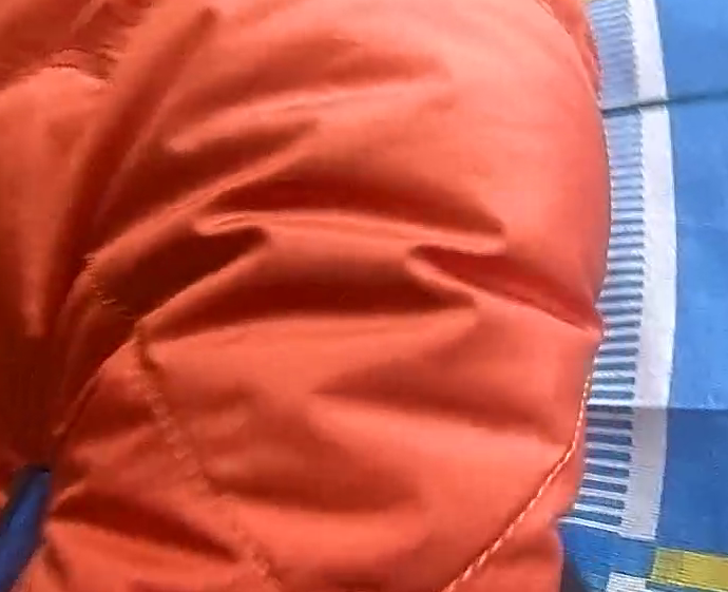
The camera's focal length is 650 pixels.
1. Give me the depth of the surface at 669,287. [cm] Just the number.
13.7
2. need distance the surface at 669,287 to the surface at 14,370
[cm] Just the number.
13.3
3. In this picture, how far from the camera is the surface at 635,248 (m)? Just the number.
0.144
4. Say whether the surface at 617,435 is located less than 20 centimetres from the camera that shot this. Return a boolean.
true
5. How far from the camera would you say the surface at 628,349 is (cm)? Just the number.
13.8
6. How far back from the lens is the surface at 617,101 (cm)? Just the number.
16.2
